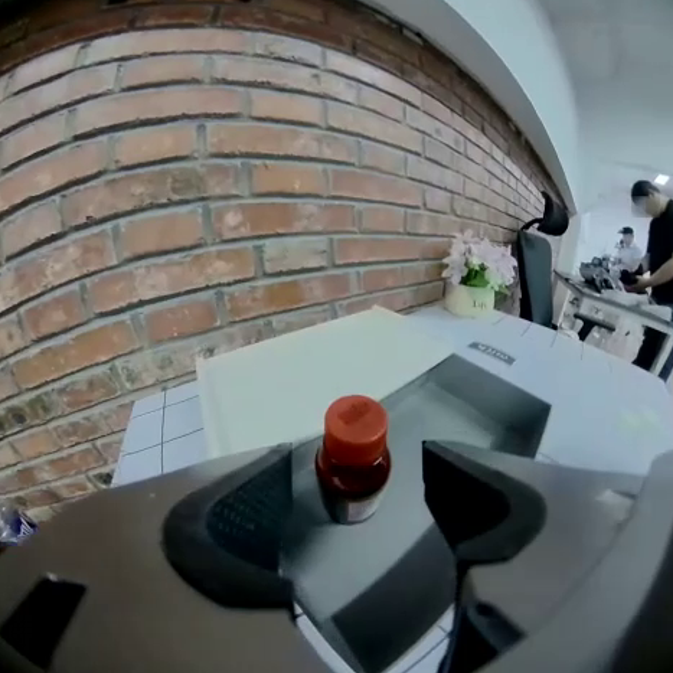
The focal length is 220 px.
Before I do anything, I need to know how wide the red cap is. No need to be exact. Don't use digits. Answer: one inch
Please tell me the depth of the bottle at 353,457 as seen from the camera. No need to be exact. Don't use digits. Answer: four inches
